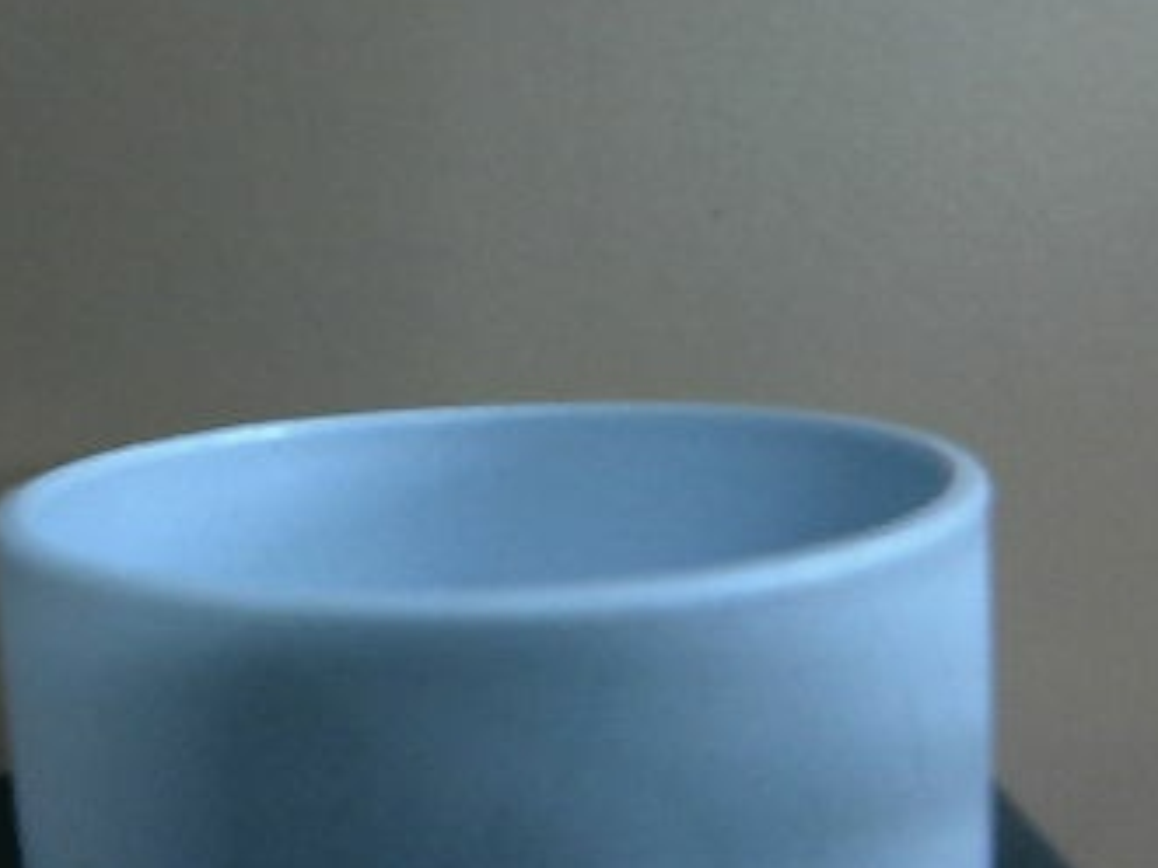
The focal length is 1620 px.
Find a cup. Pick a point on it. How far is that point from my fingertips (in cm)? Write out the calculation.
Where the fingertips would meet: at (477, 828), depth ≈ 16.0 cm
Cup: at (463, 743), depth ≈ 10.7 cm
Ahead = object depth - fingertip depth = 10.7 - 16.0 = -5.3 cm
Right of the fingertips ≈ -0.5 cm
Down from the fingertips ≈ -2.5 cm
Distance = sqrt(ahead^2 + right^2 + down^2) = sqrt((-5.3)^2 + (-0.5)^2 + (-2.5)^2) = 5.9 cm
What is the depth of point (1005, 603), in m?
0.203
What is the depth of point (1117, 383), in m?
0.208
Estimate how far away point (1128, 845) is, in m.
0.210
